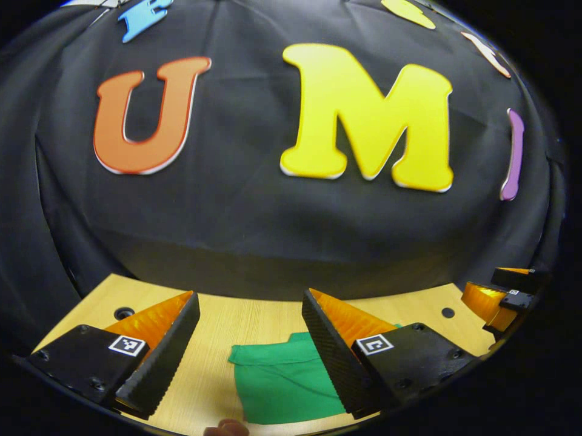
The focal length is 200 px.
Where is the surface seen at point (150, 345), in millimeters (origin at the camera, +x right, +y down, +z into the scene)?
(-59, 68, 52)

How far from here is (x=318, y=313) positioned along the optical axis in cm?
10.6

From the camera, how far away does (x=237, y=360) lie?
248 mm

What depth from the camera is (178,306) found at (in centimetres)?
9.7

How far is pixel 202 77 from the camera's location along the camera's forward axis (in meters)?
0.197

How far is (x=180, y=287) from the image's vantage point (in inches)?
14.80

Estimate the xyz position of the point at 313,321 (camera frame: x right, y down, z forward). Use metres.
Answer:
(0.018, 0.077, 0.112)

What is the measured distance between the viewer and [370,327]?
0.277 ft

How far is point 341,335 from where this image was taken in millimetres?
81

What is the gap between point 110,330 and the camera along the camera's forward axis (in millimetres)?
48

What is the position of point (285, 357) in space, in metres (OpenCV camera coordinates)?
(0.007, 0.282, 0.265)

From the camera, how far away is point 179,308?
95mm

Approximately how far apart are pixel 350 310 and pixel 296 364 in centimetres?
27.3
